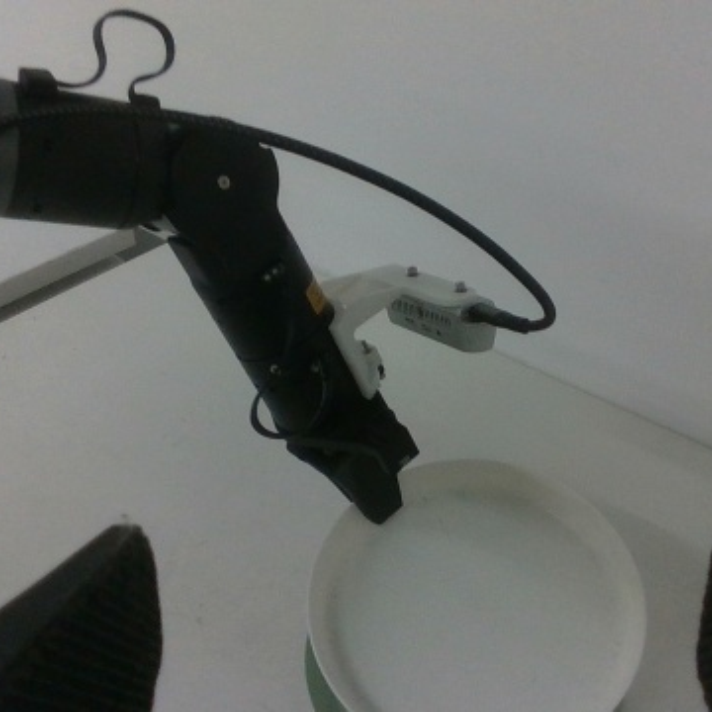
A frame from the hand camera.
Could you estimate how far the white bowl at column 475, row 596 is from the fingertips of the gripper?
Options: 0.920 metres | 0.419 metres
0.419 metres
